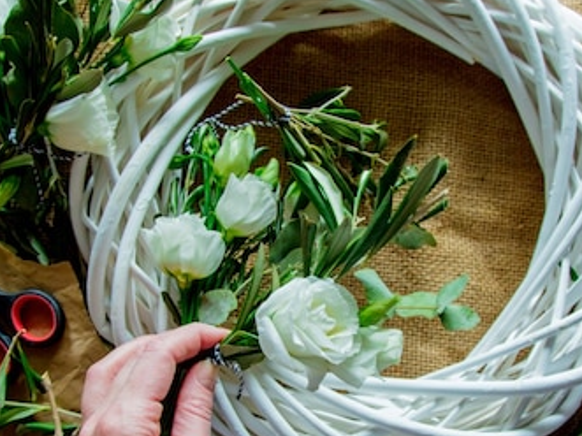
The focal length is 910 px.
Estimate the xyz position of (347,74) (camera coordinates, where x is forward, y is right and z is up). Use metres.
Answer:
(0.90, 0.06, 0.14)

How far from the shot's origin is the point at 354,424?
0.74 m

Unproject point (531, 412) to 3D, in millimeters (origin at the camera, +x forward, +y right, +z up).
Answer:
(735, 199, -161)

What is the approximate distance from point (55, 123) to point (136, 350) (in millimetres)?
178

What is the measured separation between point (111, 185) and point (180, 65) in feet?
0.39

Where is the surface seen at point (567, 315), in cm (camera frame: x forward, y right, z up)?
(75, 23, -8)

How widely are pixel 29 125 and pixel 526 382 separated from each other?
43 cm

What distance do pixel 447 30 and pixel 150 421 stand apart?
431mm

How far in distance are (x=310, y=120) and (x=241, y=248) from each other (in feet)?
0.39

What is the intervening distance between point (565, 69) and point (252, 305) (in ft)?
1.09

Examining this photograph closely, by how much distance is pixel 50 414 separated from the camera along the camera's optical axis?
77 cm

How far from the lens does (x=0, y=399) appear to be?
2.26 feet

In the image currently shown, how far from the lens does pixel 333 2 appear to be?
0.85m

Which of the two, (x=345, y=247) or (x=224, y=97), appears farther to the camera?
(x=224, y=97)

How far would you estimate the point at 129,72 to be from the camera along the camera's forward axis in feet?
2.43

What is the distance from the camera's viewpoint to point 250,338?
67 centimetres

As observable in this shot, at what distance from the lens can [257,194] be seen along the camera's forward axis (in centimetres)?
64

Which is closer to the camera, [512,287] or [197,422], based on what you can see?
[197,422]

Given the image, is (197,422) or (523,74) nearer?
(197,422)

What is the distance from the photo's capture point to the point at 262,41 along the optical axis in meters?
0.85

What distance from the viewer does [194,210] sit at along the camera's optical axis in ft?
2.59
